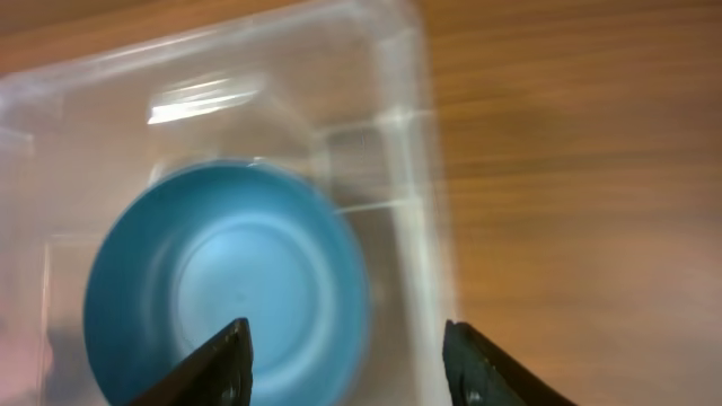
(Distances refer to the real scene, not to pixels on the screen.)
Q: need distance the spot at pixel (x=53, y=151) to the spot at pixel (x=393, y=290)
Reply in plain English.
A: The actual distance between the spot at pixel (x=53, y=151) and the spot at pixel (x=393, y=290) is close to 39.1 cm.
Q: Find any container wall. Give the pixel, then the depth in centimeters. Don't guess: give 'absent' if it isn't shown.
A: (x=412, y=169), 31.0 cm
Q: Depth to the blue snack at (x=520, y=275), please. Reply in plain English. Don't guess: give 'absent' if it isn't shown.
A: absent
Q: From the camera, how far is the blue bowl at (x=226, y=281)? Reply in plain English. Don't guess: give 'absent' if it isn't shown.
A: Seen from the camera, the blue bowl at (x=226, y=281) lies at a depth of 31.3 cm.
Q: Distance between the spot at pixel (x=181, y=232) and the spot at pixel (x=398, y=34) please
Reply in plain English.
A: The distance of the spot at pixel (x=181, y=232) from the spot at pixel (x=398, y=34) is about 26.1 cm.
